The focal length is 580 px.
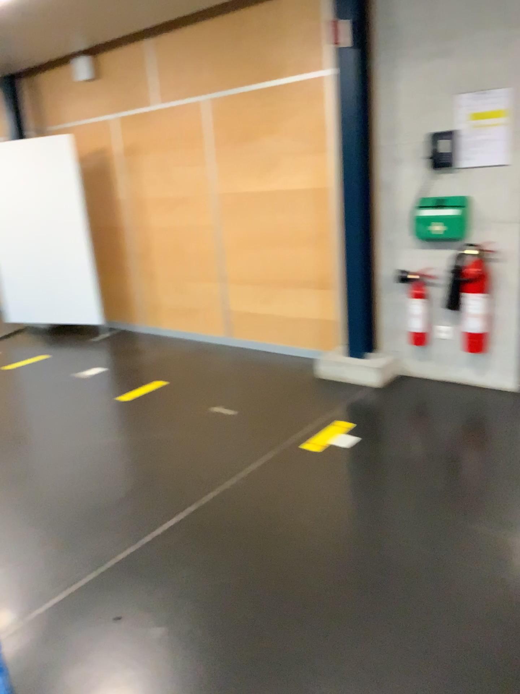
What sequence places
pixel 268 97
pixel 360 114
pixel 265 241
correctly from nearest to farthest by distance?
1. pixel 360 114
2. pixel 268 97
3. pixel 265 241

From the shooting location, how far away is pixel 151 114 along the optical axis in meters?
4.79

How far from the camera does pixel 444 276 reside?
3.81 m

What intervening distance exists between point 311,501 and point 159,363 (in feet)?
8.17

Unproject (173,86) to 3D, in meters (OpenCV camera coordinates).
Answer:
(-0.68, -2.02, 4.64)

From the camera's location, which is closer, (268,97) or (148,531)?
(148,531)

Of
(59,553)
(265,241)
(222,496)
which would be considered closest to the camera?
(59,553)

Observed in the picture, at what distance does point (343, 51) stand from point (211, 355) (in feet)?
8.13

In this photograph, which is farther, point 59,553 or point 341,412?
point 341,412

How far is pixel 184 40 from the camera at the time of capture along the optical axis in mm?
4375

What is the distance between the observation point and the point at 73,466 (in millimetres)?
3113

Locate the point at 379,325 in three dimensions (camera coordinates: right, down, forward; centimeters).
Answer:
(83, -10, 399)

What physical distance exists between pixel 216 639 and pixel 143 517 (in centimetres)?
82

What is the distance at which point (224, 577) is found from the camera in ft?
7.05

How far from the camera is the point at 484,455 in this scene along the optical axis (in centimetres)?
286

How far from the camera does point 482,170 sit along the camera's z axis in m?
3.44

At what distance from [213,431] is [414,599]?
1700 mm

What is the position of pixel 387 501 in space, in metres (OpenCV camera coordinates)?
(0.57, 0.71, 2.55)

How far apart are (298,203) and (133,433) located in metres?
2.11

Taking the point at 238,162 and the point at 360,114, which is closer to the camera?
the point at 360,114

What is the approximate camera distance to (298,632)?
1.87 metres

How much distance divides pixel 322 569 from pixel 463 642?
55 centimetres

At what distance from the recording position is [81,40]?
4590 millimetres
